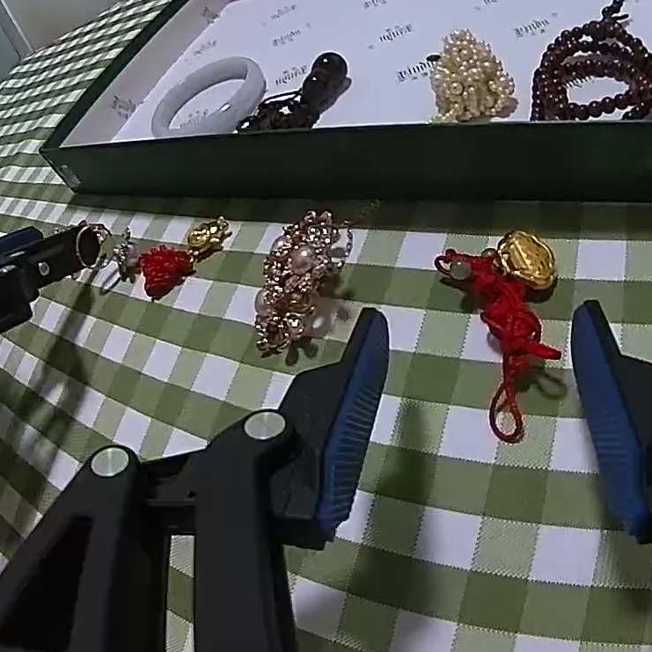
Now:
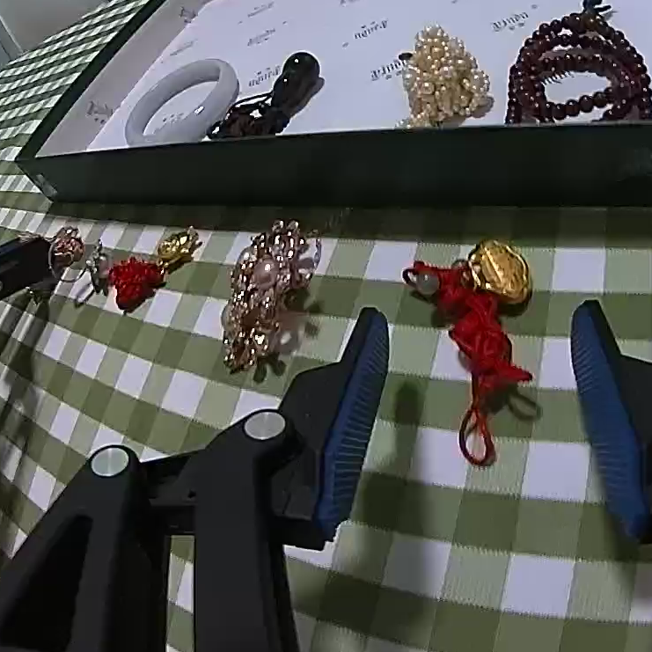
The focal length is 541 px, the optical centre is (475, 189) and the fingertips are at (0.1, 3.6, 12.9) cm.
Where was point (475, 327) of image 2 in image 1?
[506, 310]
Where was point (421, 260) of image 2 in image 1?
[452, 249]
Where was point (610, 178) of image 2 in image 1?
[630, 173]
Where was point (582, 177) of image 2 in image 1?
[604, 172]
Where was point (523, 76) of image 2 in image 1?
[547, 79]
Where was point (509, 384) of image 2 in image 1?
[538, 363]
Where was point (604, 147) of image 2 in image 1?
[625, 144]
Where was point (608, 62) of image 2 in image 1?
[626, 68]
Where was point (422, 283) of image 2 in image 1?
[455, 269]
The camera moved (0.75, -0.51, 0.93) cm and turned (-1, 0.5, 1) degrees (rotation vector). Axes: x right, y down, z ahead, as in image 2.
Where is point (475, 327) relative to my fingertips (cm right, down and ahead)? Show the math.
Same point in image 1: (506, 310)
Lens distortion: small
Without the rotation = (506, 310) rotated by (1, -0.5, -1) degrees = (503, 300)
Disparity in x = 503 - 475 = 28 px
Pixels from centre = 503 - 475 = 28 px
Depth = (focal length * move right - pixels from centre * move ahead) / disparity = (541 * 0.75 - 28 * 0.93) / 28 = (405.75 - 26.04) / 28 = 379.71 / 28 = 13.6 cm
Right of the camera = (x - centre x) * depth / focal length = (475 - 475) * 13.6 / 541 = 0.0 cm
Down from the camera = (y - centre y) * depth / focal length = (327 - 189) * 13.6 / 541 = 3.5 cm
Offset = (right, down, depth) - fingertips = (0.0, 3.5, 13.6) - (0.1, 3.6, 12.9) = (-0.1, -0.1, 0.7) cm
Would the fingertips close on that exact spot? maybe
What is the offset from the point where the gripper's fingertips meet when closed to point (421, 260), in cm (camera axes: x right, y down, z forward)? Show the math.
Same point in image 1: (452, 249)
Lens distortion: small
Without the rotation = (452, 249) rotated by (1, -0.5, -1) degrees = (448, 240)
Disparity in x = 448 - 421 = 27 px
Pixels from centre = 448 - 475 = -27 px
Depth = (focal length * move right - pixels from centre * move ahead) / disparity = (541 * 0.75 - (-27) * 0.93) / 27 = (405.75 - (-25.11)) / 27 = 430.86 / 27 = 16.0 cm
Right of the camera = (x - centre x) * depth / focal length = (421 - 475) * 16.0 / 541 = -1.6 cm
Down from the camera = (y - centre y) * depth / focal length = (260 - 189) * 16.0 / 541 = 2.1 cm
Offset = (right, down, depth) - fingertips = (-1.6, 2.1, 16.0) - (0.1, 3.6, 12.9) = (-1.7, -1.5, 3.1) cm
Would the fingertips close on that exact spot? no
